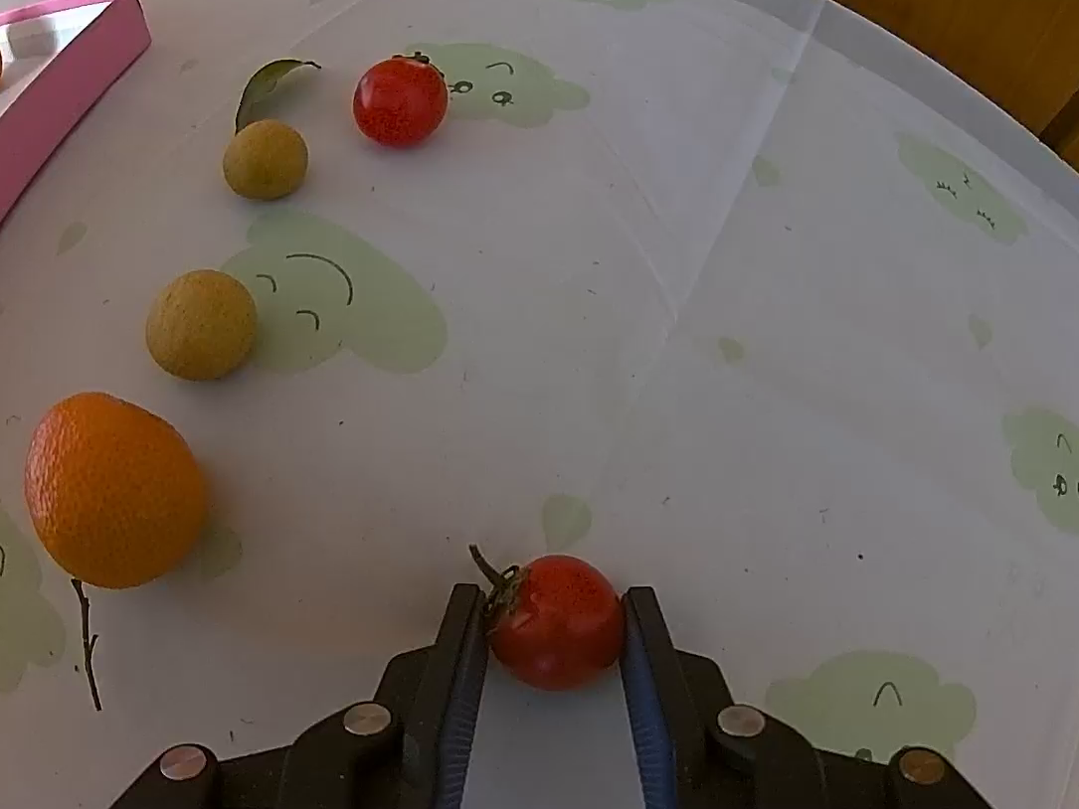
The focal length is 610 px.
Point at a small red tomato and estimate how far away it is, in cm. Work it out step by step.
Location: (558, 623)
Endpoints: (537, 689), (550, 555)
Size in pixels = √((550 - 537)² + (689 - 555)²) = 135 px
Actual size ≈ 2.6 cm
Depth = focal length · actual size / size in pixels = 610 · 2.6 / 135 = 11.7 cm
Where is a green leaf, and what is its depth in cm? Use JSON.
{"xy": [272, 81], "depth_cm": 16.4}
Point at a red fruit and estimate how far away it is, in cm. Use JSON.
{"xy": [399, 101], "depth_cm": 15.2}
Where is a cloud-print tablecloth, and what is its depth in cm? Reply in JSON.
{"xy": [765, 345], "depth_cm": 15.5}
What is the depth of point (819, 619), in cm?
13.2
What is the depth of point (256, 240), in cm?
14.9
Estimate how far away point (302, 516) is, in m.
0.13
